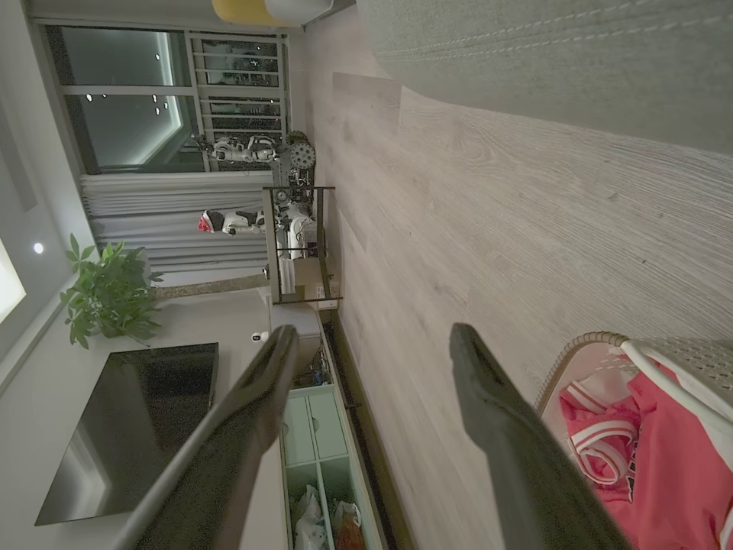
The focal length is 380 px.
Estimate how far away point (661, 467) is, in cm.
35.6
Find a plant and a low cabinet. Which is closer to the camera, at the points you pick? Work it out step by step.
Plant: at (107, 294), depth ≈ 331.1 cm
Low cabinet: at (314, 427), depth ≈ 190.4 cm
Comparison: 190.4 < 331.1
Closer: low cabinet
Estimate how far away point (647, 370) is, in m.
0.328
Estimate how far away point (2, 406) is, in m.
2.648
